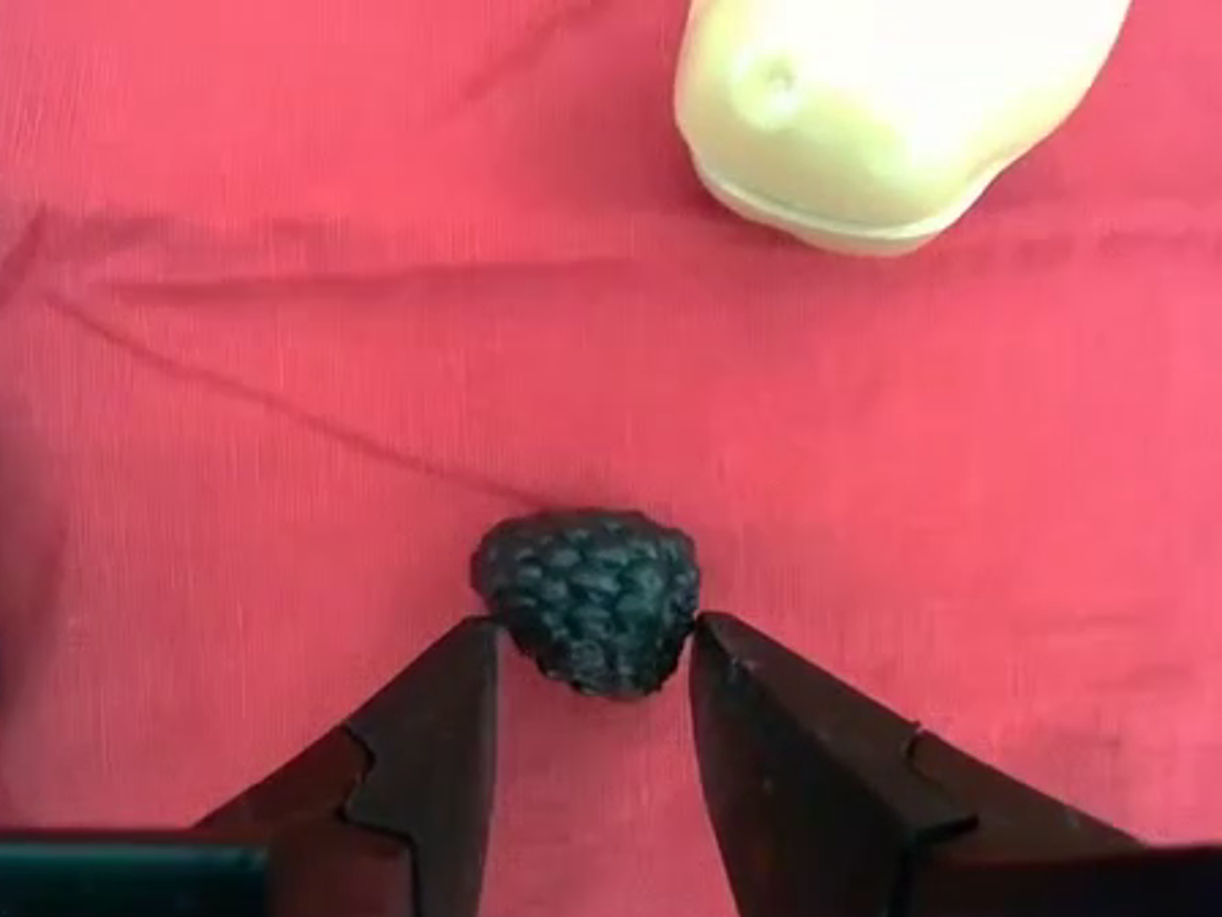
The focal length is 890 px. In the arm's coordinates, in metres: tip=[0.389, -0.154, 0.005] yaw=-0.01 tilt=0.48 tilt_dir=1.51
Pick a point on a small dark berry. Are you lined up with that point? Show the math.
Small dark berry: at (589, 599)
Where the gripper would land: (571, 653)
Error right in the picture ≈ 0.001 m
Error up in the picture ≈ 0.006 m
Picture right, in the arm's axes = (cos(yaw), sin(yaw)) = (cos(-0.01), sin(-0.01)) = (1.000, -0.010)
Picture up, in the arm's axes = (-sin(yaw), cos(yaw)) = (0.010, 1.000)
Move = error right × picture right + error up × picture up = 0.001 × (1.000, -0.010) + 0.006 × (0.010, 1.000) = (0.001, 0.006) m
New position = tip + move = (0.389, -0.154) + (0.001, 0.006) = (0.390, -0.148) m
Distance to move = √(0.001² + 0.006²) = 0.006 m
Lined up (within 0.02 m)? 0.006 < 0.02, so yes
